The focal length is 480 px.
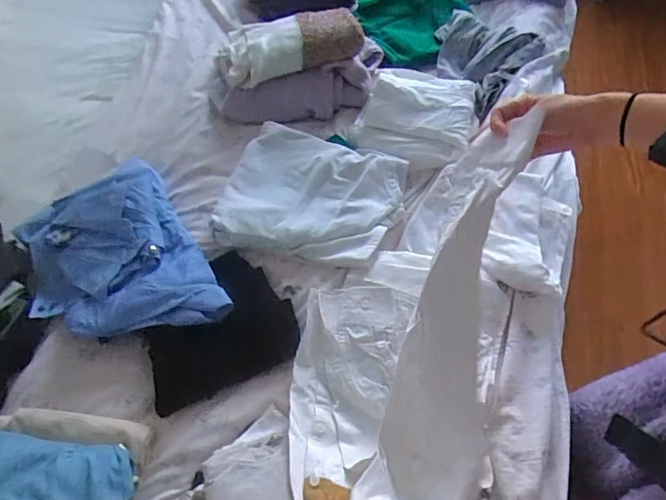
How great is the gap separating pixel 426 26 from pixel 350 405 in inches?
34.11

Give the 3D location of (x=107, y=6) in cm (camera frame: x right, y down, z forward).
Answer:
(-62.8, -67.6, 132.7)

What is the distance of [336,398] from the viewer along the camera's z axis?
0.694 m

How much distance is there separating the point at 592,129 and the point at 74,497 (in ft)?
2.510

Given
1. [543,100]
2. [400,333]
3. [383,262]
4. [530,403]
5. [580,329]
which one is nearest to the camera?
[543,100]

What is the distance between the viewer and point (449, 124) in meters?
0.905

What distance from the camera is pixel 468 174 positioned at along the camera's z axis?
58.1cm

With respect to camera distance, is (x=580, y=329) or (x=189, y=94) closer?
(x=189, y=94)

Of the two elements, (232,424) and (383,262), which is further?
(383,262)

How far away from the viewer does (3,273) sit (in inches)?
36.60

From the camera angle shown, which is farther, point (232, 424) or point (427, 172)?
point (427, 172)

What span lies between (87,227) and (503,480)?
2.486 ft

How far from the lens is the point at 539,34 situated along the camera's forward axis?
3.484 ft

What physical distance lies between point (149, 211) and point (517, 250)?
2.027 ft

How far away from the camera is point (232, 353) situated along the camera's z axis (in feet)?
2.392

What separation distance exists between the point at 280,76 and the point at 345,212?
32.3cm

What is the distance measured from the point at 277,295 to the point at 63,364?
0.354 m

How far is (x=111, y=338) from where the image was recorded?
2.519 ft

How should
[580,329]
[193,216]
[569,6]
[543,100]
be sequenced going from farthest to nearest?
[580,329]
[569,6]
[193,216]
[543,100]

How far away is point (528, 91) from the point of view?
0.976 m

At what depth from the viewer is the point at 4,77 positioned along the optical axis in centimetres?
123.2

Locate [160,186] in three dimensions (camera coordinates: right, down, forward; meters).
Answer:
(-0.321, -0.119, 0.889)

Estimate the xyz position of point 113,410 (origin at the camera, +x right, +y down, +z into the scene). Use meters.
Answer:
(-0.335, 0.245, 0.730)
